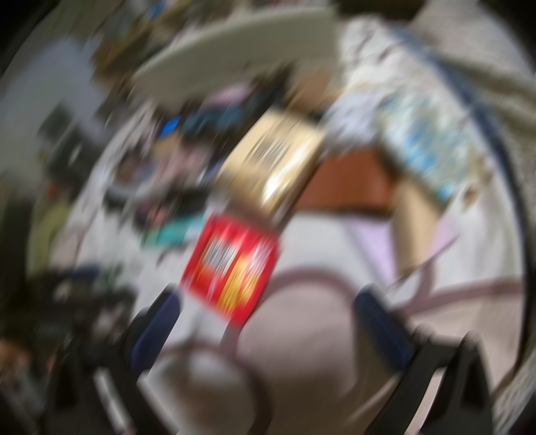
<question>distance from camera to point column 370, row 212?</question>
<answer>130mm</answer>
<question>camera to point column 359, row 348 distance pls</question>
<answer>101mm</answer>
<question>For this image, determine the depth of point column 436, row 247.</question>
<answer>106mm</answer>
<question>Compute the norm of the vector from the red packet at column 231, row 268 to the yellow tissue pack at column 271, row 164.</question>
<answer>77mm</answer>
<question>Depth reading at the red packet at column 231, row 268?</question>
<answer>142mm</answer>
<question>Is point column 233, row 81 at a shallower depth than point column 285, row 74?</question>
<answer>nope</answer>
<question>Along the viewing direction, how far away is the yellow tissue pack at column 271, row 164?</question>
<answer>136mm</answer>
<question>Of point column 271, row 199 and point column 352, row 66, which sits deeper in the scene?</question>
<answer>point column 352, row 66</answer>
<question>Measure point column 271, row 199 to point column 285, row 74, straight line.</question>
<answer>124mm</answer>
